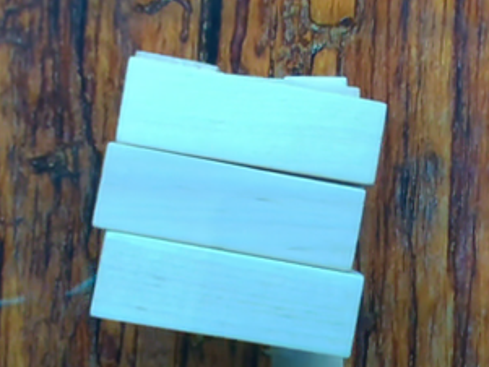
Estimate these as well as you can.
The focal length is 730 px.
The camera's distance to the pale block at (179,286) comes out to 21 cm.
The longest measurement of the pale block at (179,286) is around 8 cm.
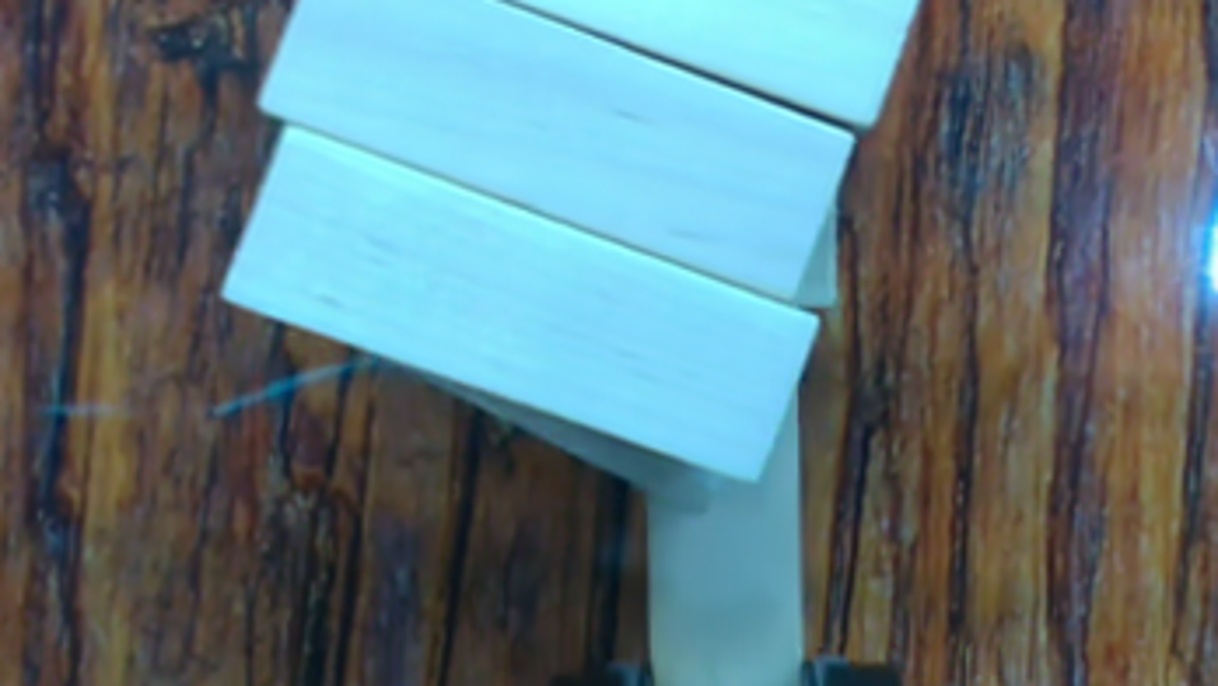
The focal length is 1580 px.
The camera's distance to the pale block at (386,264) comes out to 21 cm.
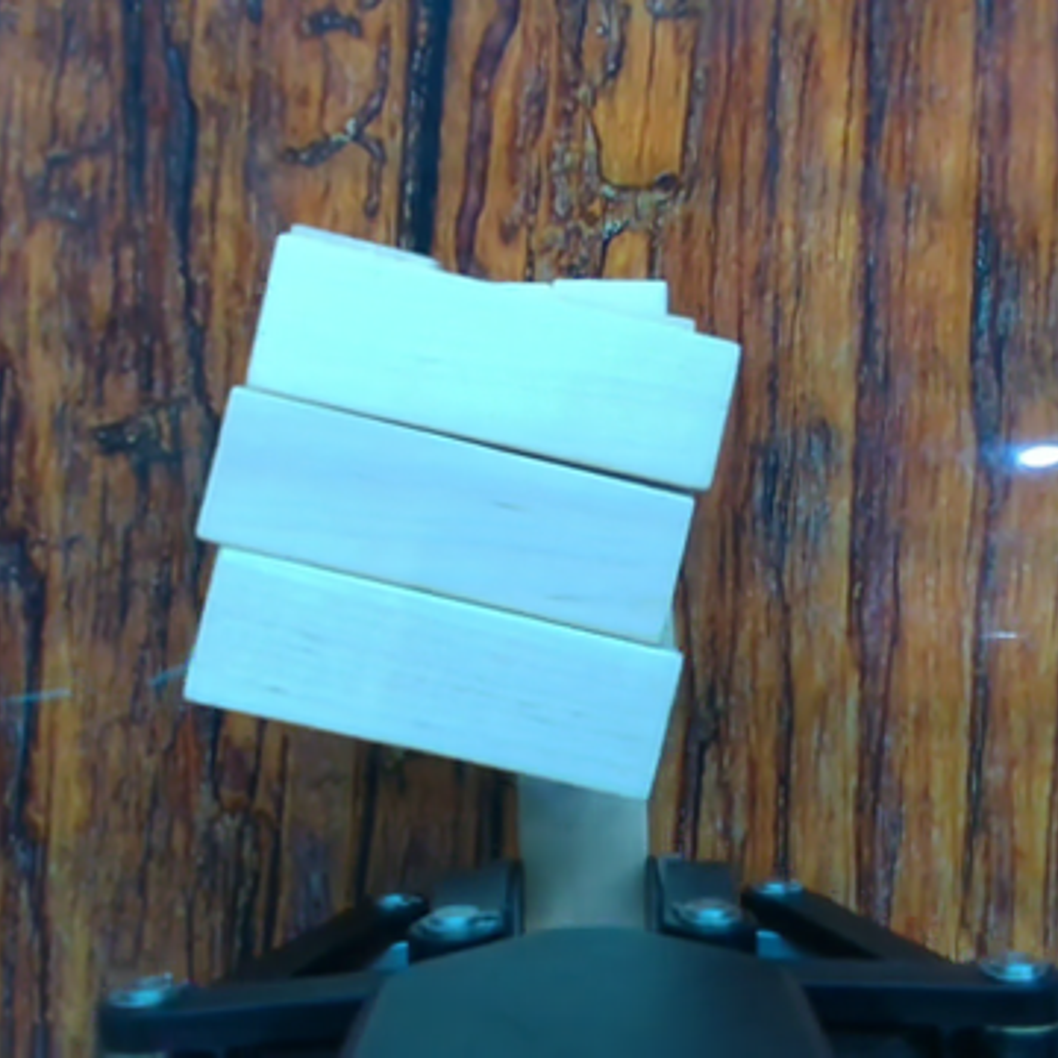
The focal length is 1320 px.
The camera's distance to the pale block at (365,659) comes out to 21 cm.
